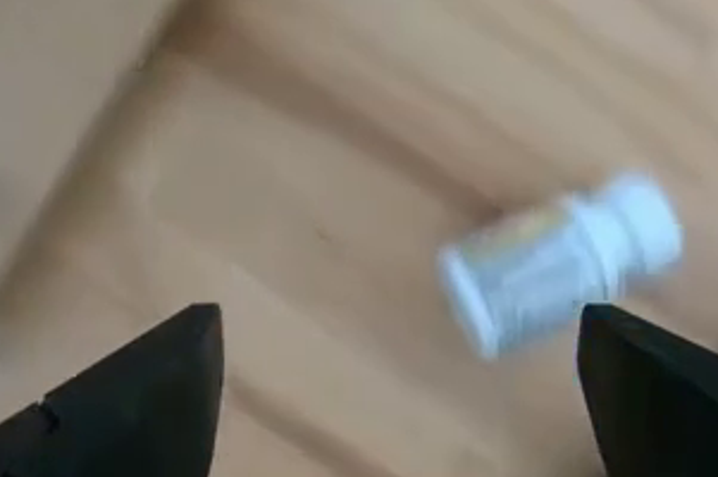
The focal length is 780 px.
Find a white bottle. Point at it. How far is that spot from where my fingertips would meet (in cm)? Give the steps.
Where the fingertips would meet: pixel (412, 335), depth ≈ 10.9 cm
White bottle: pixel (552, 263), depth ≈ 31.3 cm
Ahead = object depth − fingertip depth = 31.3 − 10.9 = 20.4 cm
Right of the fingertips ≈ 7.6 cm
Down from the fingertips ≈ 0.6 cm
Distance = √(ahead² + right² + down²) = √(20.4² + 7.6² + 0.6²) = 21.8 cm
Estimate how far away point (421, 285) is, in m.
0.36
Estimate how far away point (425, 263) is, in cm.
36.2
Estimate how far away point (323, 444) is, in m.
0.37
